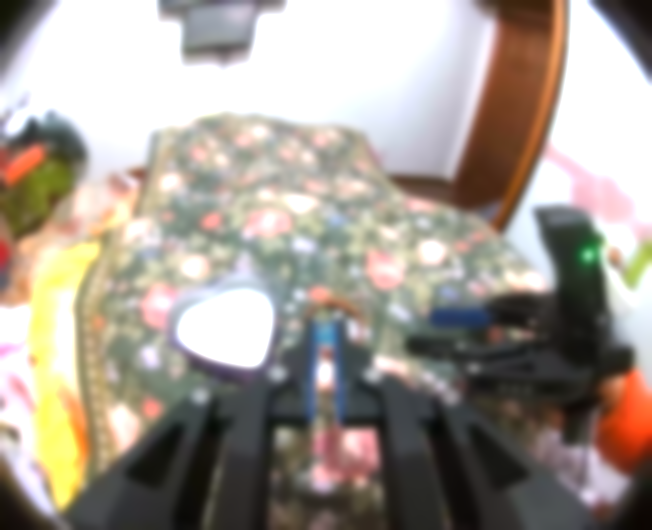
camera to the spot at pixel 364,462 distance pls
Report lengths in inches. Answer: About 5.6 inches from the camera.
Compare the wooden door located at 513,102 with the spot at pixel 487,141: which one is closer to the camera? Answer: The wooden door located at 513,102, I think.
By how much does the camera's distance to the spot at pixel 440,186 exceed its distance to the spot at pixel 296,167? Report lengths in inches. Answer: It's 62.1 inches deeper.
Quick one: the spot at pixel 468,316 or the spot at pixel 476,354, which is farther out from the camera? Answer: The spot at pixel 468,316 is more distant.
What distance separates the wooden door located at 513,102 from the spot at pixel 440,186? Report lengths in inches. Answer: Just about 46.3 inches.
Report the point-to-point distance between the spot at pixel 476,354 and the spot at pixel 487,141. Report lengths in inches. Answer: ~88.4 inches
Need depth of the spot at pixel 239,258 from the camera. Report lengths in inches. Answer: Maybe 11.0 inches.
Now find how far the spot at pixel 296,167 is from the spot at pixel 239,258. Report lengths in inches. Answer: Just about 18.4 inches.
